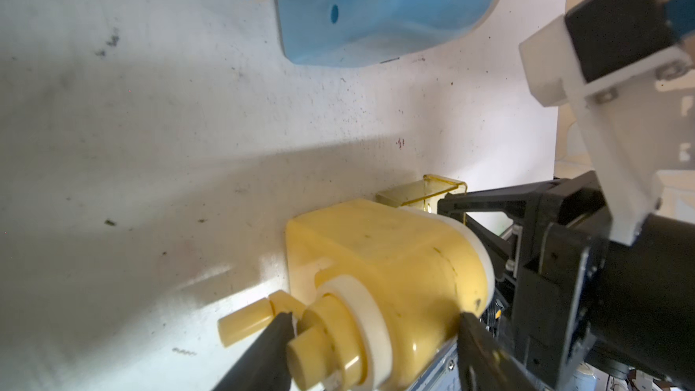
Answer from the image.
In which direction and by how much should the end effector translate sideways to align with the blue sharpener at column 389, row 2?
0.4 cm to the right.

Along the gripper's forward direction, how far do the fingertips have left to the blue sharpener at column 389, row 2?
2.6 cm.

From the end effector's own viewpoint, up or down to point at the blue sharpener at column 389, row 2?
Up.

